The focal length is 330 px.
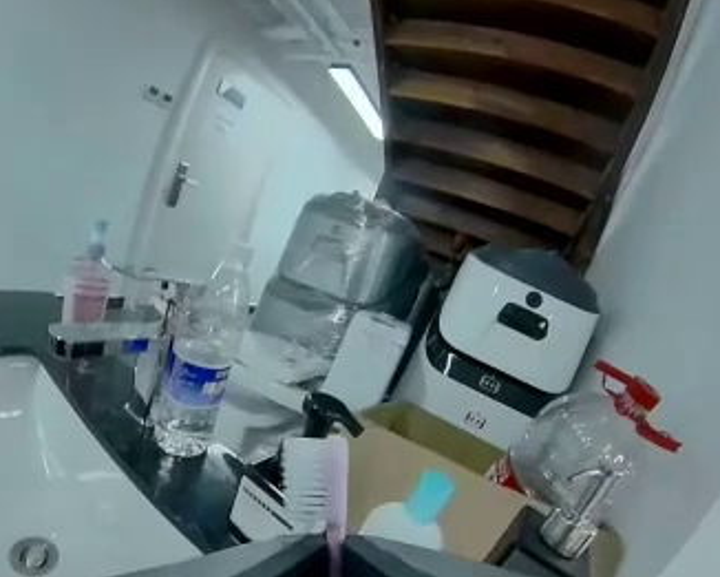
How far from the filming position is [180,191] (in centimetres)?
235.4

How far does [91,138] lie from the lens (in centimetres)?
168.5

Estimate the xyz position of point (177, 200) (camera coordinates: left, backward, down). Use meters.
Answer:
(1.340, -2.360, -0.716)

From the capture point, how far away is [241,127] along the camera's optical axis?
2637 mm

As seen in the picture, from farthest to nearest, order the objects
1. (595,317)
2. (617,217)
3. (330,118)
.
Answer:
(330,118)
(617,217)
(595,317)

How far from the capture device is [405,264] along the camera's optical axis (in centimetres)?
141.9

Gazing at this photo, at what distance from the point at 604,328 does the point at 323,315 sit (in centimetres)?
110.6

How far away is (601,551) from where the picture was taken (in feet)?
1.31

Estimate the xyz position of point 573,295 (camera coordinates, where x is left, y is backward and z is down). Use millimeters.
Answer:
(-682, -1001, -6)

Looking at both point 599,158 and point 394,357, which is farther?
point 599,158

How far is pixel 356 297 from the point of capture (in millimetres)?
1342

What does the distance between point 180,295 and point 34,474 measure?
10.17 inches

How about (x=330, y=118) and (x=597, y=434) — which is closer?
(x=597, y=434)

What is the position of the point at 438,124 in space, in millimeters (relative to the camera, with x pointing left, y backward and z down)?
(-447, -1913, -947)

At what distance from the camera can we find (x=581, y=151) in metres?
1.50

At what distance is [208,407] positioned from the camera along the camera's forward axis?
0.29 meters

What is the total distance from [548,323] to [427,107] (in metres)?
1.37

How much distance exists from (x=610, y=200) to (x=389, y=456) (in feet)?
7.03

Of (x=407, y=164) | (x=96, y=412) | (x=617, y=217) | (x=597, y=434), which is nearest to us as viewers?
(x=96, y=412)

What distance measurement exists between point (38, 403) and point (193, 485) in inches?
10.96

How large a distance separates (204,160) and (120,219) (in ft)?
2.59

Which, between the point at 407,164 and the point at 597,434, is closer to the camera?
the point at 597,434

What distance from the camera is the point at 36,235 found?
153.6 centimetres
